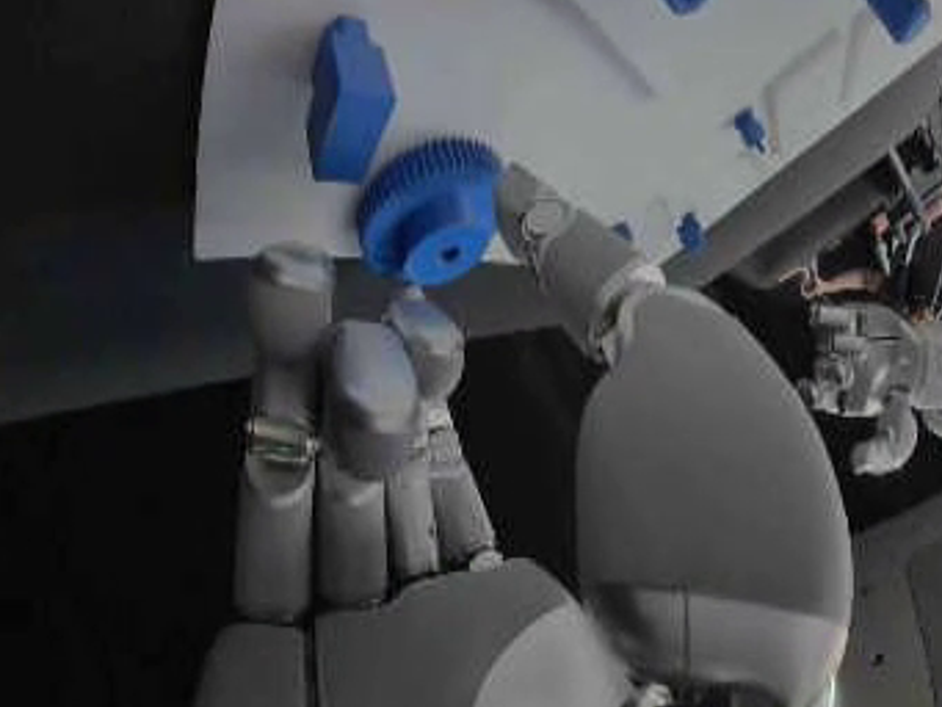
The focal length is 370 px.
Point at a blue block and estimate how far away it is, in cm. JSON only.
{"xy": [349, 100], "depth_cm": 6.1}
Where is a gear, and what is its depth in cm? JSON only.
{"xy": [424, 211], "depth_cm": 12.0}
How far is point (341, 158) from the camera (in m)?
0.071
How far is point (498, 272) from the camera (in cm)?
23.6
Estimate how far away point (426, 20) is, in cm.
7.8
